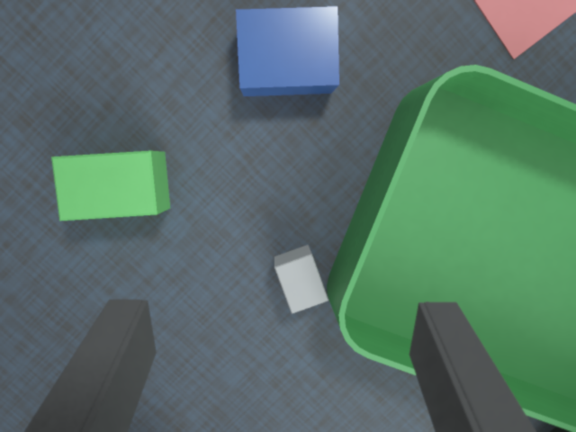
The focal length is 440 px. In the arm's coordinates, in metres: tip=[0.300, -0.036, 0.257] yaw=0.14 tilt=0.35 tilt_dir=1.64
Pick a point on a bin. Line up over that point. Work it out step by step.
Bin: pixel (472, 233)
Spot straight below the gripper: (276, 210)
Gap right in the image ≈ 0.154 m
Gap up in the image ≈ -0.017 m
Image right, in the arm's axes = (cos(yaw), sin(yaw)) = (cos(0.14), sin(0.14)) = (0.990, 0.140)
Image up, in the arm's axes = (-sin(yaw), cos(yaw)) = (-0.140, 0.990)
Move = gap right × image right + gap up × image up = 0.154 × (0.990, 0.140) + (-0.017) × (-0.140, 0.990) = (0.155, 0.005) m
Target = tip + move = (0.300, -0.036) + (0.155, 0.005) = (0.455, -0.031) m
Length of the move = √(0.155² + 0.005²) = 0.155 m
Lined up to begin with (within 0.02 m)? 0.155 ≥ 0.02, so no
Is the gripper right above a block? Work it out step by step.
Block: pixel (300, 279)
Spot straight below the gripper: (276, 210)
Gap right in the image ≈ 0.018 m
Gap up in the image ≈ -0.046 m
Image right, in the arm's axes = (cos(yaw), sin(yaw)) = (cos(0.14), sin(0.14)) = (0.990, 0.140)
Image up, in the arm's axes = (-sin(yaw), cos(yaw)) = (-0.140, 0.990)
Move = gap right × image right + gap up × image up = 0.018 × (0.990, 0.140) + (-0.046) × (-0.140, 0.990) = (0.024, -0.043) m
Target = tip + move = (0.300, -0.036) + (0.024, -0.043) = (0.324, -0.079) m
Length of the move = √(0.024² + (-0.043)²) = 0.049 m
Lined up (within 0.02 m)? 0.049 ≥ 0.02, so no
